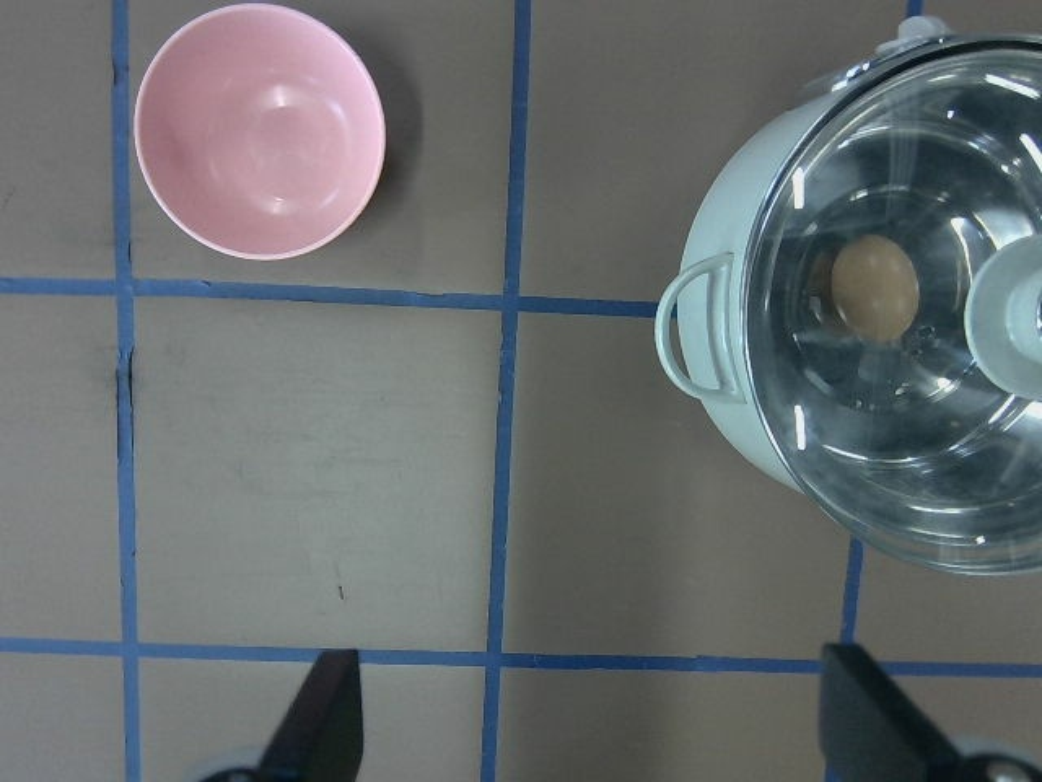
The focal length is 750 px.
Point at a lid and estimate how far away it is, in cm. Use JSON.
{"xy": [902, 422], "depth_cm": 43.8}
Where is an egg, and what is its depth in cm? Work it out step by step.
Pixel: (873, 272)
Edge pixels: (875, 235), (875, 341)
Apparent span = 341 - 235 = 106 px
Physical span ≈ 5.8 cm
Depth = focal length · physical span / apparent span = 750 · 5.8 / 106 = 41.0 cm
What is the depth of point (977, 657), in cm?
51.6
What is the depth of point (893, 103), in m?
0.359
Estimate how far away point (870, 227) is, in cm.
43.6
